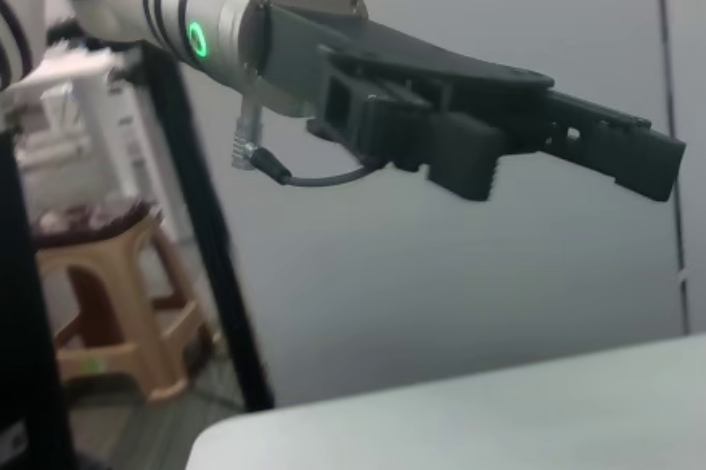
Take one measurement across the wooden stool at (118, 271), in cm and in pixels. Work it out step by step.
Physical span ≈ 46.1 cm
Opposite edges: (106, 205), (142, 390)
Apparent span = √((142 - 106)² + (390 - 205)²) = 188 px
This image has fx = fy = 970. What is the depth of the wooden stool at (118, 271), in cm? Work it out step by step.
Depth = focal length × physical span / apparent span = 970 × 46.1 / 188 = 237.9 cm
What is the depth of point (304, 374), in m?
0.885
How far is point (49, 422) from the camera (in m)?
0.910
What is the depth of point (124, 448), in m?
2.231
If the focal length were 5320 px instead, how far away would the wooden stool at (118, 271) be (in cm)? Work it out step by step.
Depth = focal length × physical span / apparent span = 5320 × 46.1 / 188 = 1304.5 cm
